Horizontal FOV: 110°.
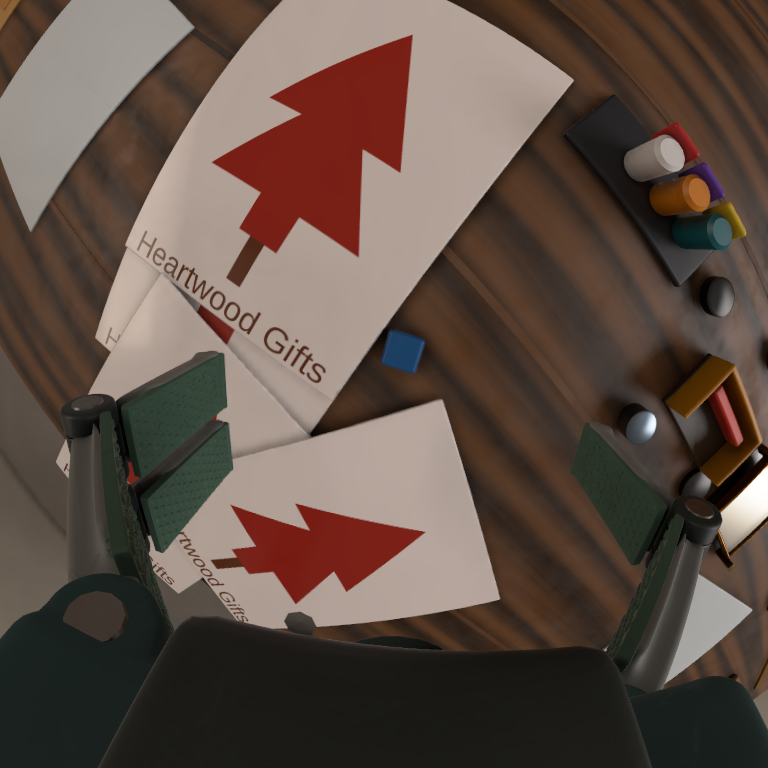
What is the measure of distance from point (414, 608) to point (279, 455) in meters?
0.206

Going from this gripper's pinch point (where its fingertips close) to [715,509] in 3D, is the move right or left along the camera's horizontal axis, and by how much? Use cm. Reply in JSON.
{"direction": "right", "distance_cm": 10.2}

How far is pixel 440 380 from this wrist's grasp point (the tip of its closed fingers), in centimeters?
11.5

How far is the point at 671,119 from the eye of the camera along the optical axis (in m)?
0.198

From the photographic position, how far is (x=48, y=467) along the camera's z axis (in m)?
1.379

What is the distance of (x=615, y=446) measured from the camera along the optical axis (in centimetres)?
14.1

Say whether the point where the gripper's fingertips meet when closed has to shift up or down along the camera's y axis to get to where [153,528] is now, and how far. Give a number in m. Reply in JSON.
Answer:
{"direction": "down", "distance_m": 0.030}

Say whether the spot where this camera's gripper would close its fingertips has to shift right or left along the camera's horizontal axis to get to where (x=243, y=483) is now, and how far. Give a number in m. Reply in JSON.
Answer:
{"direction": "left", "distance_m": 0.127}

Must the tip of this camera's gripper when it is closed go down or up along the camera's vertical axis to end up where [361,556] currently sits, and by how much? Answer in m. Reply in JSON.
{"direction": "down", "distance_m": 0.131}

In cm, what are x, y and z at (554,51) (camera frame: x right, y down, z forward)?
(12.3, -24.0, 19.8)

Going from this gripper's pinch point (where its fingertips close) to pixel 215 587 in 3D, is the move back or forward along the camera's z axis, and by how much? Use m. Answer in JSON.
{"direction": "forward", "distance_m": 0.200}

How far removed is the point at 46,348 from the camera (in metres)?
0.316

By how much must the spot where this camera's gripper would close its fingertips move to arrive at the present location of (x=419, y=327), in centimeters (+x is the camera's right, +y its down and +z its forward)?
(1.6, -6.1, 9.8)

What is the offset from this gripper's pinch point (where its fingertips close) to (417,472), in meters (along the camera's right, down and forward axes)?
(0.017, 0.046, 0.125)

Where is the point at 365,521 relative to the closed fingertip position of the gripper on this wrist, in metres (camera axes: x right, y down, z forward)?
(-0.024, 0.092, 0.143)

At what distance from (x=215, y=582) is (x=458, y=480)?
0.288 meters

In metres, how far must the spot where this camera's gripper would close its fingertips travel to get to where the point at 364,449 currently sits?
0.126

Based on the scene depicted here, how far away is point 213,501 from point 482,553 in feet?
0.802

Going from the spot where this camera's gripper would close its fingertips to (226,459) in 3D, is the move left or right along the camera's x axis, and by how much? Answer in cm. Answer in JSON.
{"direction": "left", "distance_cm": 8.4}

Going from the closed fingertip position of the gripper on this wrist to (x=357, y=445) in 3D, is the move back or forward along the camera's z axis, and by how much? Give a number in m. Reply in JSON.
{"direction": "forward", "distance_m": 0.120}
